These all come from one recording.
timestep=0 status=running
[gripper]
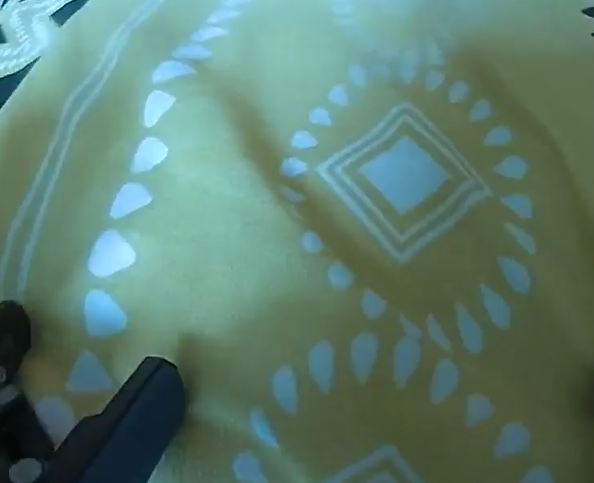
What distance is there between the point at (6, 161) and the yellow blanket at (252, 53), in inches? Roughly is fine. 5 inches
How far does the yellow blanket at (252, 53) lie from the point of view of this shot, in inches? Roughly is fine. 9 inches
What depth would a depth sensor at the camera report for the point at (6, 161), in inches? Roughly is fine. 9 inches
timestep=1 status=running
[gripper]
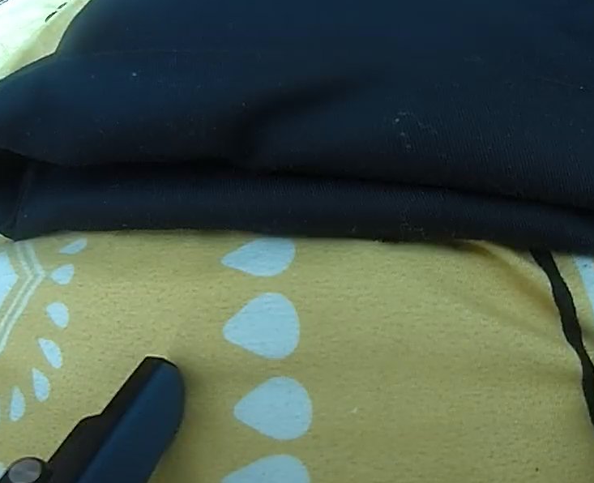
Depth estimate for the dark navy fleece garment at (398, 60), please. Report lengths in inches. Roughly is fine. 4 inches
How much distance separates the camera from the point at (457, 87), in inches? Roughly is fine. 4 inches
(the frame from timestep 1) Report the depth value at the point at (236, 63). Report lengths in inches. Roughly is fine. 5 inches
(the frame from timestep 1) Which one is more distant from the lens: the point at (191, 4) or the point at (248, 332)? the point at (191, 4)
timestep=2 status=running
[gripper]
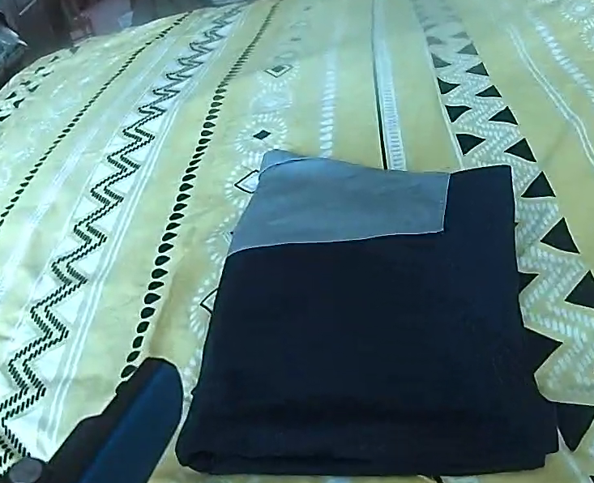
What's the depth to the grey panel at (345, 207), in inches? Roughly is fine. 19 inches
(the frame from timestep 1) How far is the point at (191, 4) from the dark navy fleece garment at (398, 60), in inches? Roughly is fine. 3 inches
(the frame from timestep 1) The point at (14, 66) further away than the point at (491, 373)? yes
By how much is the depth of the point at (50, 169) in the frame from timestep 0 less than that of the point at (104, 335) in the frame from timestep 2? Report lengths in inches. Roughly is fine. 10 inches
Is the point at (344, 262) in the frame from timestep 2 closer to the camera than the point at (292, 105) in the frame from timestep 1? no
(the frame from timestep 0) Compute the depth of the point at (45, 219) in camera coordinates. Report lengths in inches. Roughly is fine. 8 inches
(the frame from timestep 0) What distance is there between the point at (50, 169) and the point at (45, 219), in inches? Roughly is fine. 1 inch
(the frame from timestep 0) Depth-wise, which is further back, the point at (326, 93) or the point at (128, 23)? the point at (128, 23)
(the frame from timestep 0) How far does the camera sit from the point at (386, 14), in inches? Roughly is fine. 9 inches
